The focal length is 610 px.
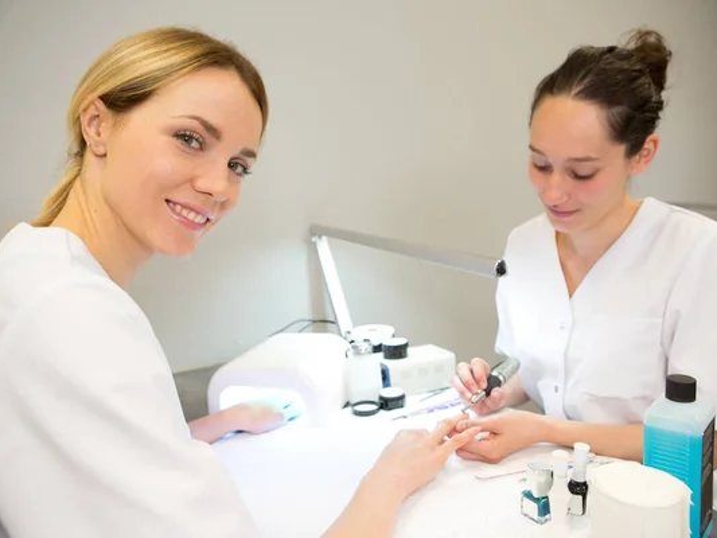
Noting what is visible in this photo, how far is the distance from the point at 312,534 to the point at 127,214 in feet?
1.66

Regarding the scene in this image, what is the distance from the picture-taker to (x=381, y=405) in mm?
1305

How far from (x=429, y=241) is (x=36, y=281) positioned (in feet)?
5.33

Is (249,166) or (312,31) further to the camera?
(312,31)

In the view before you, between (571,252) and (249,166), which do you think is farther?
(571,252)

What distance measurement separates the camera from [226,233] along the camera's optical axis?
69.5 inches

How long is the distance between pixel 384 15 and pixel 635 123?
1105 mm

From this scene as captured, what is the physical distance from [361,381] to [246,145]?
24.8 inches

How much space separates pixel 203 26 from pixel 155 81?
100cm

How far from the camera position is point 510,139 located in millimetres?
2314

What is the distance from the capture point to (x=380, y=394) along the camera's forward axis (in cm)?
131

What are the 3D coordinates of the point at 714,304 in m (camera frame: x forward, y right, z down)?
(1.03, 0.61, 0.06)

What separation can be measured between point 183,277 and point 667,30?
8.21ft

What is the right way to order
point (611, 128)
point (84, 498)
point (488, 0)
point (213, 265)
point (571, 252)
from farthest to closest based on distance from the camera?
point (488, 0) → point (213, 265) → point (571, 252) → point (611, 128) → point (84, 498)

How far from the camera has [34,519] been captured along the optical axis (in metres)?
0.61

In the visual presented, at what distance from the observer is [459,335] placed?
2.29 meters

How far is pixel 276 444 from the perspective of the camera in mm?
1147

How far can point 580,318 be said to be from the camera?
119 cm

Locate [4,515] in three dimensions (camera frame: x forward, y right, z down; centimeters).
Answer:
(62, -35, 24)

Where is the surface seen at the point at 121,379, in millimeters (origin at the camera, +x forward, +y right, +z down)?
(632, -241, 113)

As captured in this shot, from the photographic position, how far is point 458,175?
2.20m

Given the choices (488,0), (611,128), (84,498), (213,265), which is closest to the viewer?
(84,498)

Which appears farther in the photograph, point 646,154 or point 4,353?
point 646,154
